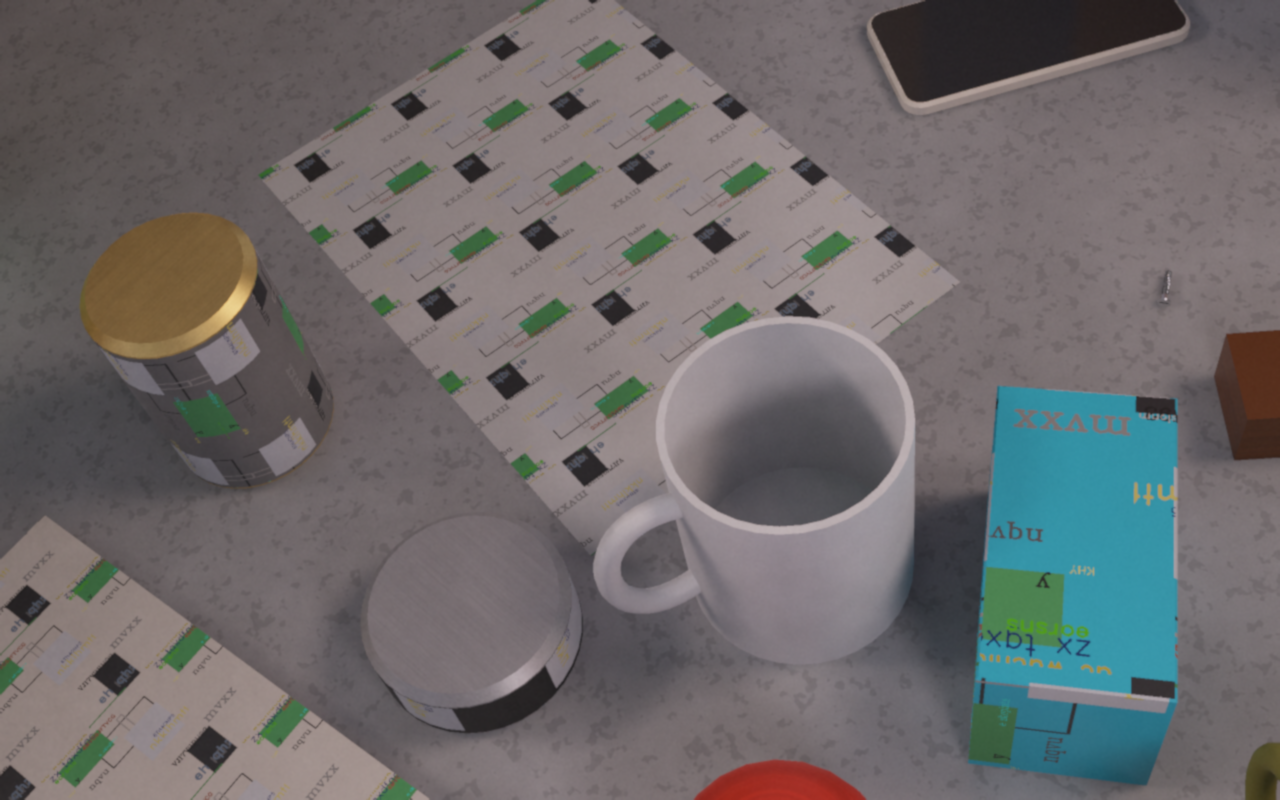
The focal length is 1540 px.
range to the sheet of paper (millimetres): 744
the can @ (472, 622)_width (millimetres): 83
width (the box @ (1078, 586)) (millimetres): 63
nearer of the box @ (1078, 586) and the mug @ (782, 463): box
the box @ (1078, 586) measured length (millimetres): 139
